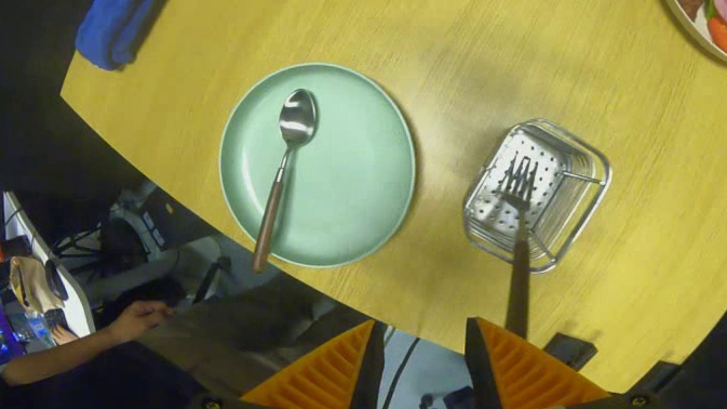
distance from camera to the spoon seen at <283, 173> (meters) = 0.35
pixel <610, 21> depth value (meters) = 0.24
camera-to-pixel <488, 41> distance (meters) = 0.29
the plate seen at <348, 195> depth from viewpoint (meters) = 0.35
